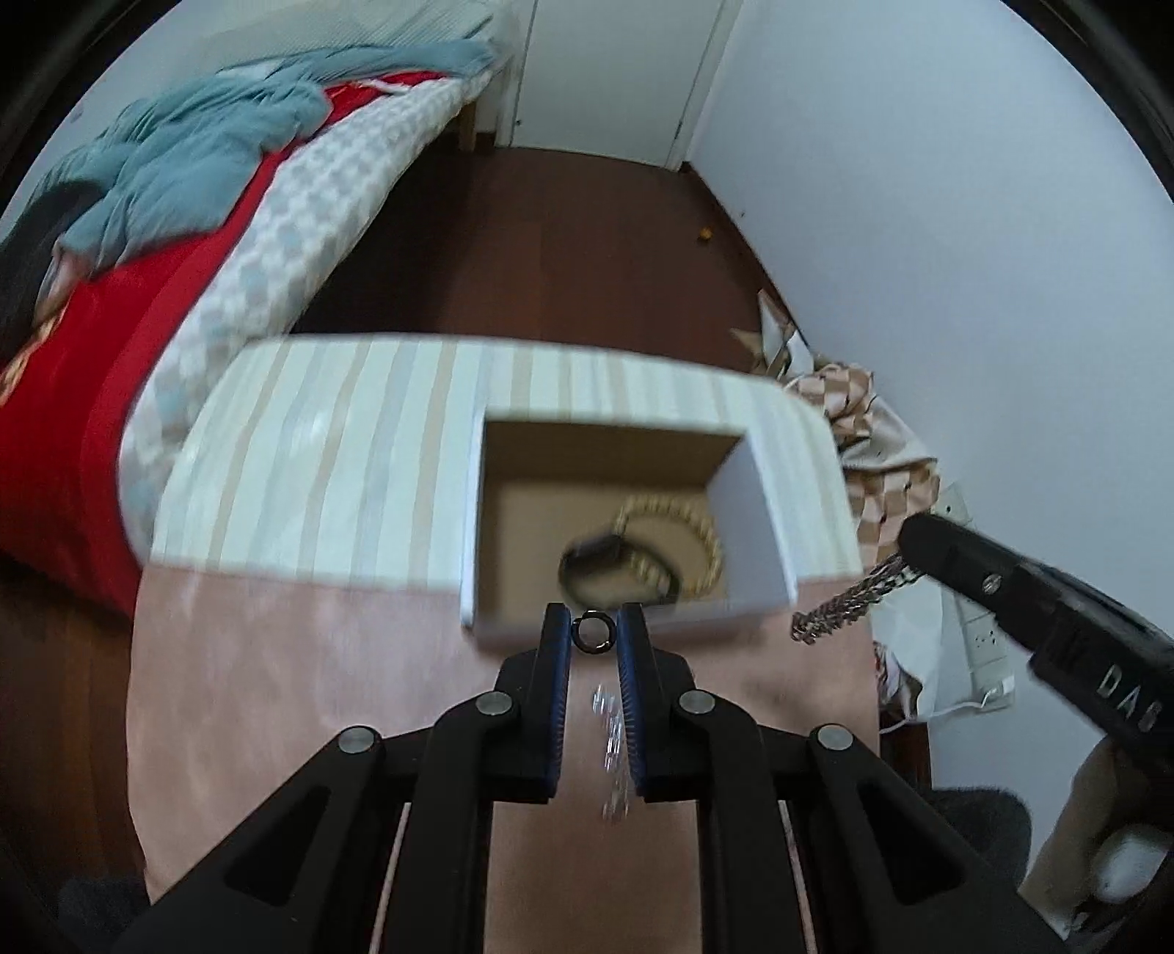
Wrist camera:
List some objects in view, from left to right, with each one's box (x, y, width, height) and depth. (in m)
1. white cardboard box: [460, 412, 338, 237], 0.314 m
2. beige beaded bracelet: [613, 495, 110, 104], 0.323 m
3. checkered fabric bag: [788, 363, 153, 207], 0.696 m

